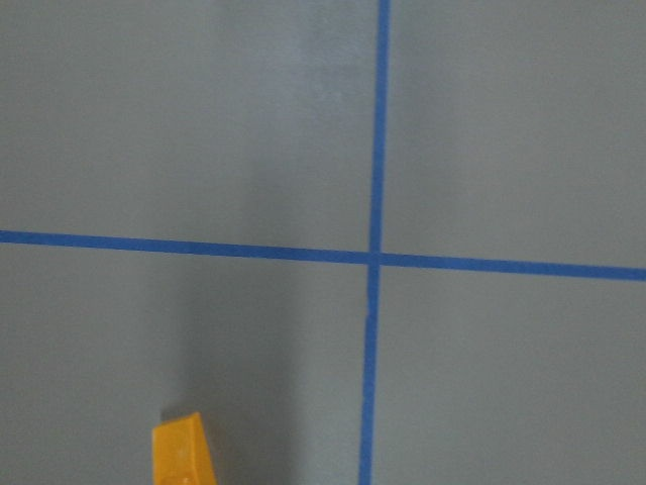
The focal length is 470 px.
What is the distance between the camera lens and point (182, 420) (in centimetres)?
34.8

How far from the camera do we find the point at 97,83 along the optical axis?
39.3 cm

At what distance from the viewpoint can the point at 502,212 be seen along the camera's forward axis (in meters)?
0.372

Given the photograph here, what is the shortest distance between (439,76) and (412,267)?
159mm

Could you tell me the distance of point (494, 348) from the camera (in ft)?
1.190

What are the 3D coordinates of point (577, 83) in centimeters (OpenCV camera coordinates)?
(20.7, -12.9, 38.1)

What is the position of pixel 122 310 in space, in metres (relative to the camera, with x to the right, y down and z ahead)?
(-0.162, 0.056, 0.374)

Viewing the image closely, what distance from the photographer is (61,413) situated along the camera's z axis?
36.8 cm

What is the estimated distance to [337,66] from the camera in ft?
1.275

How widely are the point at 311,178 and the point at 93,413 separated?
0.254m

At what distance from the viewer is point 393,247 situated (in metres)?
0.372

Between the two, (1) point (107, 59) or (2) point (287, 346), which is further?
(1) point (107, 59)

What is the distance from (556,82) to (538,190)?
0.092 meters

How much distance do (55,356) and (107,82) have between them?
229 mm

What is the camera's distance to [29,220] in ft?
1.259

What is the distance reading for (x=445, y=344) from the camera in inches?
14.34

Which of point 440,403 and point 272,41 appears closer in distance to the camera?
point 440,403

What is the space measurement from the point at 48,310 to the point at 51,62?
21.0cm

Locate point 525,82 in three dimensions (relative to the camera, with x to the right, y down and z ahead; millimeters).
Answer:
(165, -130, 382)

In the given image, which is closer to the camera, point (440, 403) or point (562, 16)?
point (440, 403)

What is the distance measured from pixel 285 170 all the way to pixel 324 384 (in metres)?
0.173
